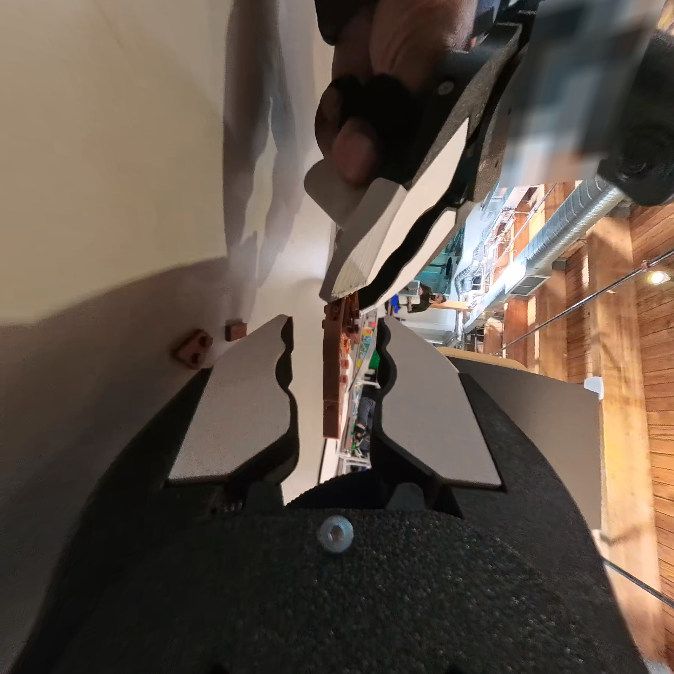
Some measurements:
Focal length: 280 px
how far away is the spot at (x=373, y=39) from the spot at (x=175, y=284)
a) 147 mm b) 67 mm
a)
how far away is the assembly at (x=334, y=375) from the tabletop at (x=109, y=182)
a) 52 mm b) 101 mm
b)
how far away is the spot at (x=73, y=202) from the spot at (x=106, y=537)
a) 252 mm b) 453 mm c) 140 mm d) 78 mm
d)
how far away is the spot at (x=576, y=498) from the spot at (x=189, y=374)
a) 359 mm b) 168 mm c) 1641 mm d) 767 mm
d)
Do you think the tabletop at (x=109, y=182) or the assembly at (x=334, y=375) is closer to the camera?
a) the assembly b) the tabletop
b)
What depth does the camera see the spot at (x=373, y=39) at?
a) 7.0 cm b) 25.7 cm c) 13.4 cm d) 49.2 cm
c)
